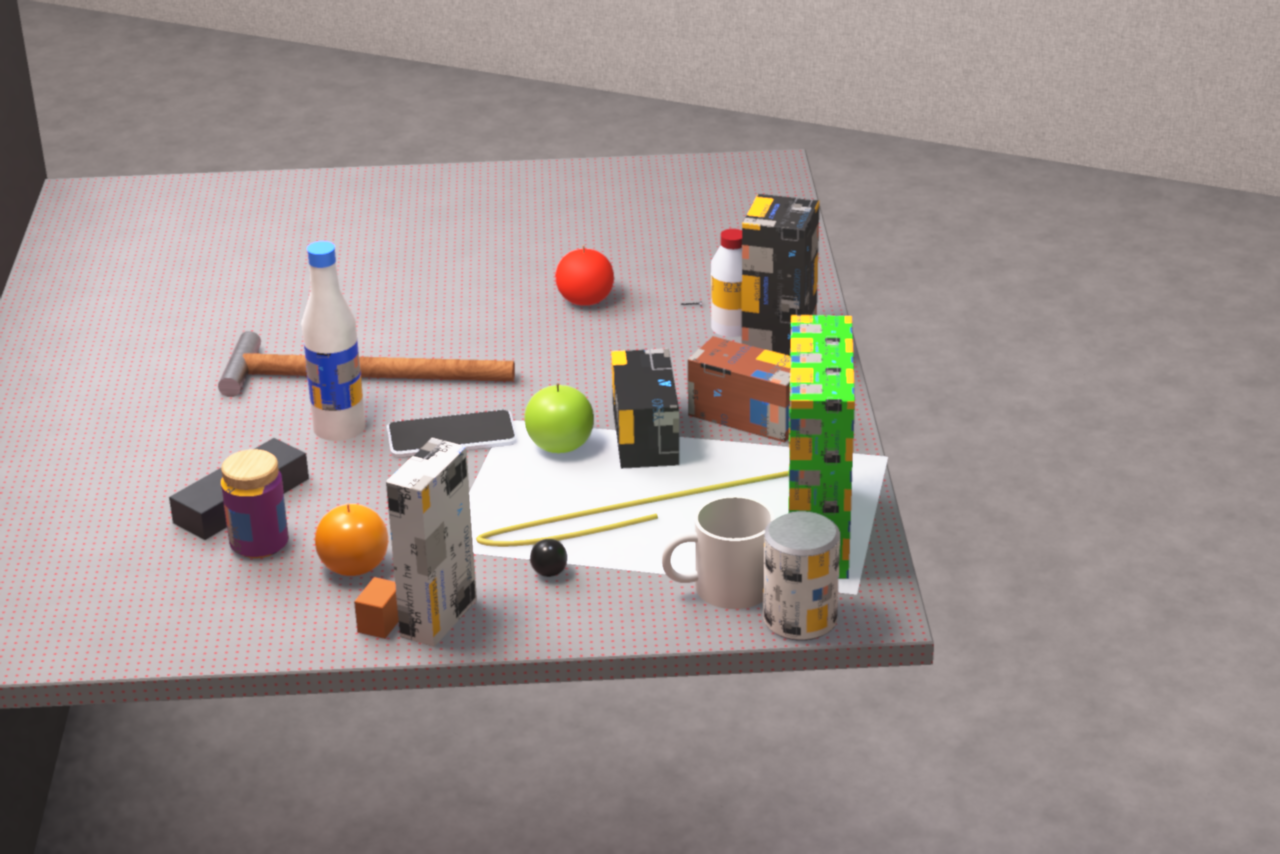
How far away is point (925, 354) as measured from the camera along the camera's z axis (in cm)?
402.7

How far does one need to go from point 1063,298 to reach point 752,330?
5.198 ft

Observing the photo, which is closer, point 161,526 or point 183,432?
point 161,526

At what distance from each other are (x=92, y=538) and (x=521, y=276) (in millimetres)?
718

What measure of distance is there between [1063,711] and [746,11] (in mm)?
2030

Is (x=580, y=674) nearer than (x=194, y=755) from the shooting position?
Yes

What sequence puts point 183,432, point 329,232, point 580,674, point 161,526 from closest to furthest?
point 580,674 < point 161,526 < point 183,432 < point 329,232

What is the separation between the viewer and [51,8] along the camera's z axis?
545.7 cm

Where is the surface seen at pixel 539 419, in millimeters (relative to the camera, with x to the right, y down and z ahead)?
(-111, -8, 2578)

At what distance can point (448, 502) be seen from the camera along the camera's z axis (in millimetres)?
2278

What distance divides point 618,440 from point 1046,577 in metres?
1.092

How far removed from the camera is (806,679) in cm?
327.1

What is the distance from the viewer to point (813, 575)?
7.456 feet

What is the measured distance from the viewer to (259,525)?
7.969 feet

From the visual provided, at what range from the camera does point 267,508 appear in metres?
2.423

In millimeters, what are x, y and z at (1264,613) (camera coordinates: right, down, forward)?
(904, 270, 3381)

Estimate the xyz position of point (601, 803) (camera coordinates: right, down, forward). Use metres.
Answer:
(-0.050, 0.493, 3.059)

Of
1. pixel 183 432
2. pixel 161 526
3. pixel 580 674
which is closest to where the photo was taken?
pixel 580 674

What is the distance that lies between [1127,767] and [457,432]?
3.494 ft

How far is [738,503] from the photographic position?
2.388m

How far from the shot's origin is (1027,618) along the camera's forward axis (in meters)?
3.382

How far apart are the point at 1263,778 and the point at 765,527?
1.045m
